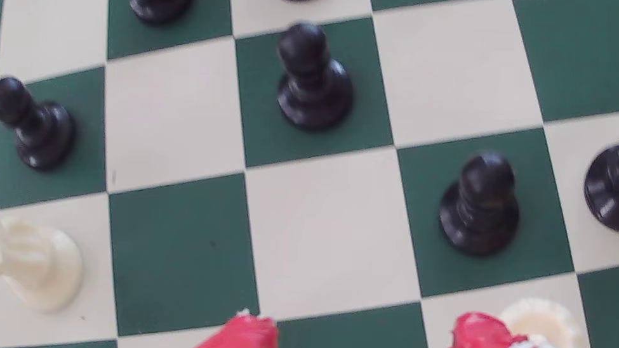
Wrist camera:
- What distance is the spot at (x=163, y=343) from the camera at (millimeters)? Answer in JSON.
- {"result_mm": 183}
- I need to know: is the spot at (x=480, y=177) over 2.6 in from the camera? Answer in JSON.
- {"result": true}
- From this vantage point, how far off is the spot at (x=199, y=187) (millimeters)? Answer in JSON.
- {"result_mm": 195}
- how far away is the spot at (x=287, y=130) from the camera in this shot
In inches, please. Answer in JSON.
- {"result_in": 8}
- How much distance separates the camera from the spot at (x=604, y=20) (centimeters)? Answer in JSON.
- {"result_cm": 20}
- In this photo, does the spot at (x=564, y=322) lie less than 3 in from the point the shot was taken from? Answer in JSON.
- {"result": false}
